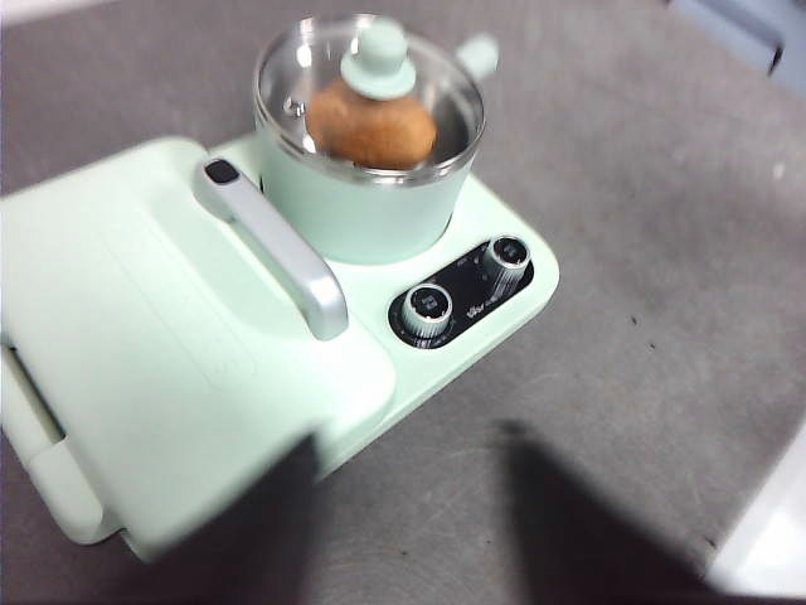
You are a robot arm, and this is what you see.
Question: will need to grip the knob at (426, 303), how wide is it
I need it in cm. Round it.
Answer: Roughly 3 cm.

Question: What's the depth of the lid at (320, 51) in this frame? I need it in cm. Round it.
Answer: It's 41 cm away.

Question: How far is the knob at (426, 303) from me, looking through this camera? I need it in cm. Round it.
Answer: It's about 40 cm away.

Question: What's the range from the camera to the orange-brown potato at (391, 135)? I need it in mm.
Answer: It's about 389 mm away.

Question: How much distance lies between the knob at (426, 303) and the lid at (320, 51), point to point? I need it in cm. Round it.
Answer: Around 19 cm, point to point.

